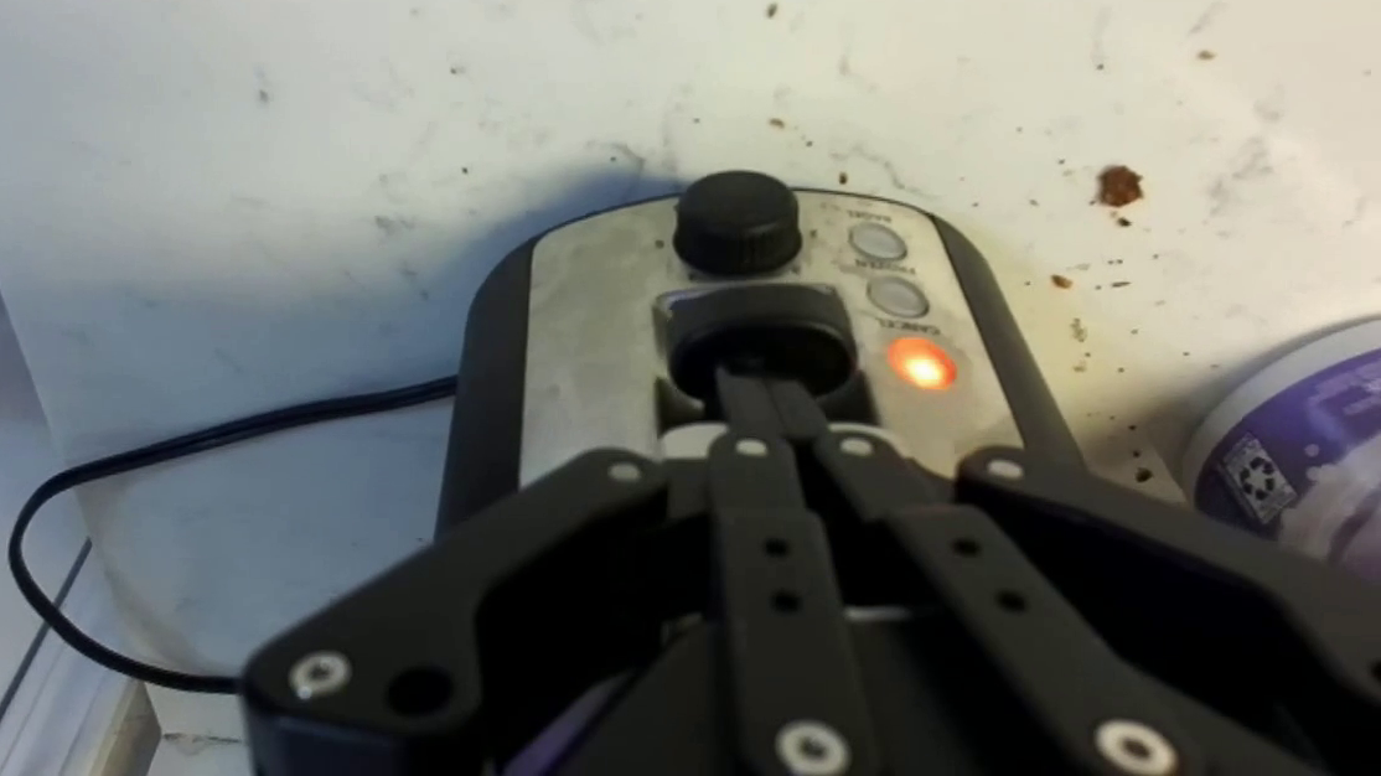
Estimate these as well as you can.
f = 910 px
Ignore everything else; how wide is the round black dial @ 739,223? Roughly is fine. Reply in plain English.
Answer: roughly 3 cm
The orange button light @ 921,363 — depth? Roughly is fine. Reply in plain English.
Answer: I'd say 18 cm.
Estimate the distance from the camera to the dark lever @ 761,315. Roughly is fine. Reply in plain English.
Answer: Looks like 18 cm.
